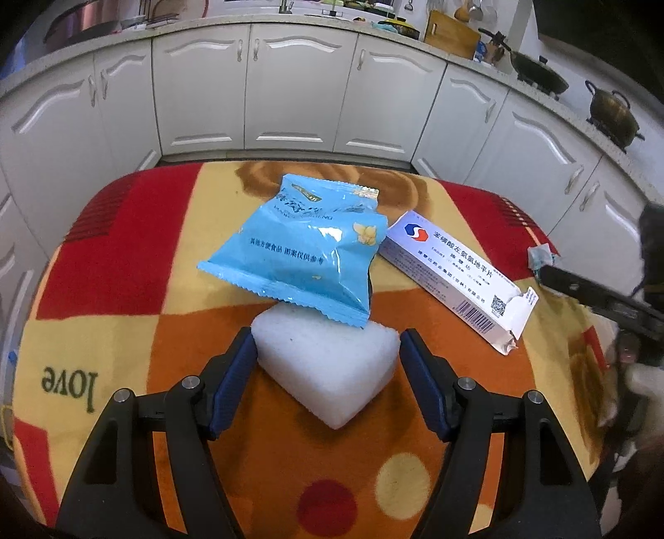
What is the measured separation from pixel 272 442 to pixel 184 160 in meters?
1.388

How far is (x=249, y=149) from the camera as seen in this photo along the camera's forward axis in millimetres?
1133

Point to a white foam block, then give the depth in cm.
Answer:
[328, 369], 9.4 cm

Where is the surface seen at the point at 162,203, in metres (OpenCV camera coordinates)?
(-0.140, -0.057, 0.177)

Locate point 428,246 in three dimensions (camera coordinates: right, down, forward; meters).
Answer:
(0.068, -0.017, 0.163)

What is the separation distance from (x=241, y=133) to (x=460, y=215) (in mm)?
1175

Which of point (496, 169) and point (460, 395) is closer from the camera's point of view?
point (460, 395)

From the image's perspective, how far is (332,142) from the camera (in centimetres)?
119.4

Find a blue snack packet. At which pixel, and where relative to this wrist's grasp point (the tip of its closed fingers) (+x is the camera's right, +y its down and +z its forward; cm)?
(302, 252), offset (-1.1, -4.3, -2.0)

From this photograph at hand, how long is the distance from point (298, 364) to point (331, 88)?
1.220 metres

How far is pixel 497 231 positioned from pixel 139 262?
13.07 inches

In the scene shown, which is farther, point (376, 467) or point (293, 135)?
point (293, 135)

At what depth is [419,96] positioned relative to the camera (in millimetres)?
1003

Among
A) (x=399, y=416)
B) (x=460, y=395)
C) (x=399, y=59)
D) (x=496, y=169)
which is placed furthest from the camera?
(x=399, y=59)

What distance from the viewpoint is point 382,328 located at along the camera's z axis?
0.112 metres

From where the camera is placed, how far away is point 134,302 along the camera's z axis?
0.123 m

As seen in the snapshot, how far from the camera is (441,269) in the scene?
0.153 metres

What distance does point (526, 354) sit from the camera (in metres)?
0.145

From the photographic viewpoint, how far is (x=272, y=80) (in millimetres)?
873

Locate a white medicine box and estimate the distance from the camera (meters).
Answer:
(452, 282), 0.148 meters
